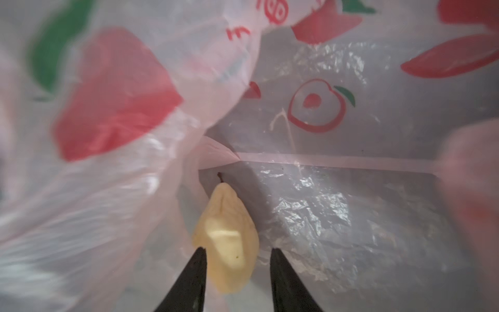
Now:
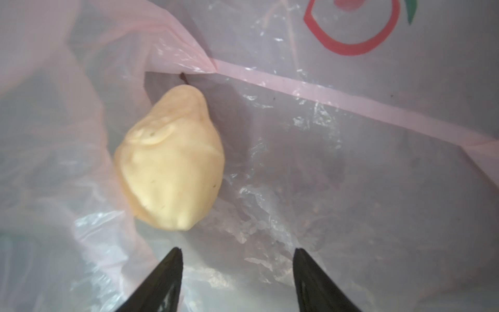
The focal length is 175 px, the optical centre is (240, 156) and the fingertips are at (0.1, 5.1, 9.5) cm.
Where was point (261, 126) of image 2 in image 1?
[279, 189]
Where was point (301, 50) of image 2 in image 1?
[294, 136]
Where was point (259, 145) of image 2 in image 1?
[281, 203]
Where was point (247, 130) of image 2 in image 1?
[270, 194]
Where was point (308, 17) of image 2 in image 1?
[290, 116]
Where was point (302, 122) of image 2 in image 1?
[307, 180]
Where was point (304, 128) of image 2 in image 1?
[310, 185]
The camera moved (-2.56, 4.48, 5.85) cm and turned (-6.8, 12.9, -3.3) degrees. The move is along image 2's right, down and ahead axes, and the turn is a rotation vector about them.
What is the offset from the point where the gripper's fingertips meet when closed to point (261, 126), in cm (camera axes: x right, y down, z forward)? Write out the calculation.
In image 1: (279, 189)
Lens distortion: small, but non-square pixels can throw off triangulation
Depth by eye ≈ 13.4 cm
Right of the camera ≈ 1.6 cm
Down from the camera ≈ -2.1 cm
Offset = (right, down, depth) - fingertips = (1.6, -2.1, 13.4) - (0.1, 5.1, 9.5) = (1.5, -7.2, 3.9) cm
Is that point where the fingertips would close? no
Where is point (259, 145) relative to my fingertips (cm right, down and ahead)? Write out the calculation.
In image 1: (281, 203)
Lens distortion: small, but non-square pixels can throw off triangulation
Depth by eye ≈ 13.5 cm
Right of the camera = (x - centre x) × depth / focal length = (259 - 240) × 13.5 / 175 = 1.5 cm
Down from the camera = (y - centre y) × depth / focal length = (145 - 156) × 13.5 / 175 = -0.8 cm
Offset = (right, down, depth) - fingertips = (1.5, -0.8, 13.5) - (0.1, 5.1, 9.5) = (1.4, -5.9, 4.0) cm
Is that point where the fingertips would close? no
